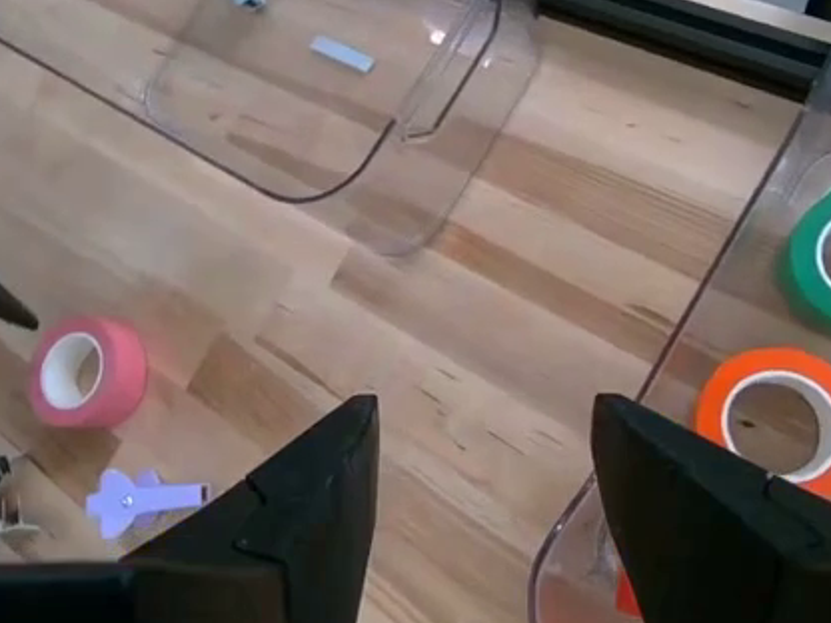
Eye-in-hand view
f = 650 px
The range from the camera to the pink tape roll near [72, 406] is fourteen inches.
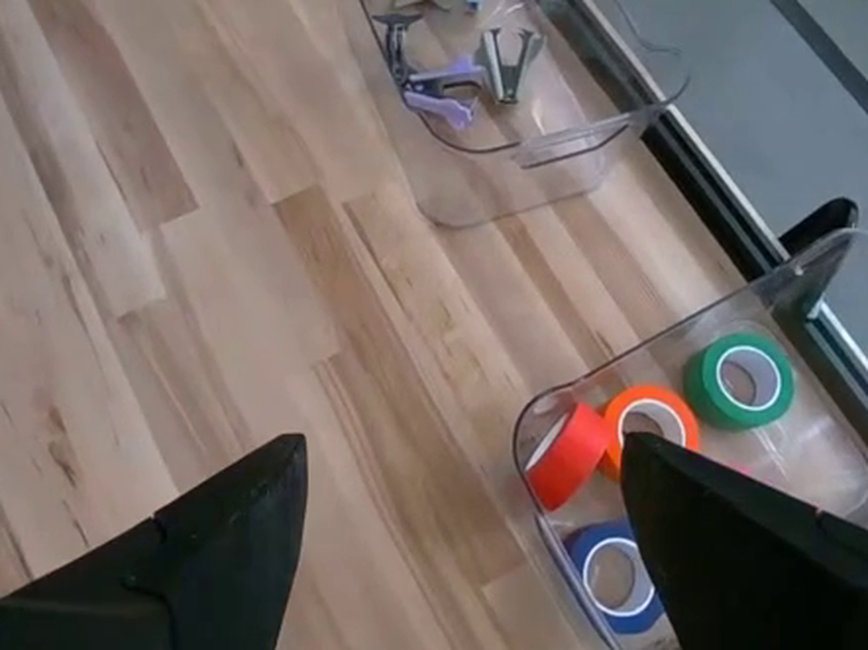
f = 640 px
The range from the camera to the green roll near [749, 350] is sixteen inches.
